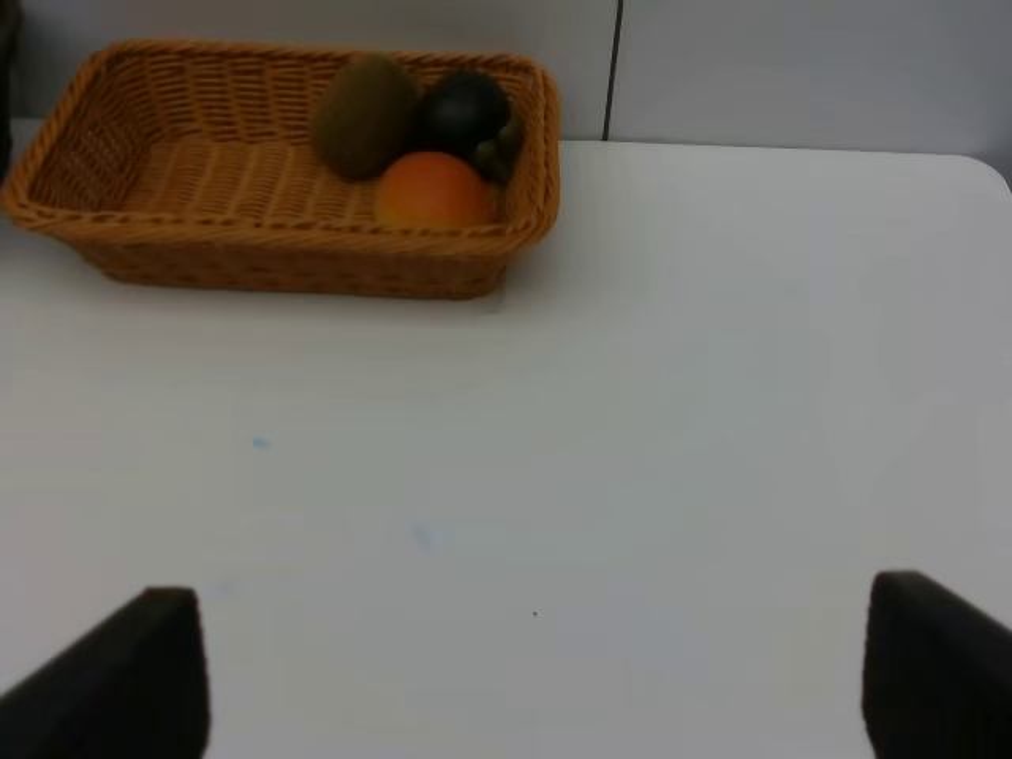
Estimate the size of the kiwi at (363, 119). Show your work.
Real size ≈ 8.1 cm
Edge pixels: (337, 172), (393, 59)
Apparent size = √((393 - 337)² + (172 - 59)²) = 126 px
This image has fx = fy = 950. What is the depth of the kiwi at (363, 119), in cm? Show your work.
Distance from the camera = focal length · real size / apparent size = 950 · 8.1 / 126 = 61.1 cm
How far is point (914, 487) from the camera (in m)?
0.48
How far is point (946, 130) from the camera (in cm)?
69.2
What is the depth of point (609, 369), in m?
0.54
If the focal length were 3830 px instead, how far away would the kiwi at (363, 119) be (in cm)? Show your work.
Distance from the camera = focal length · real size / apparent size = 3830 · 8.1 / 126 = 246.2 cm
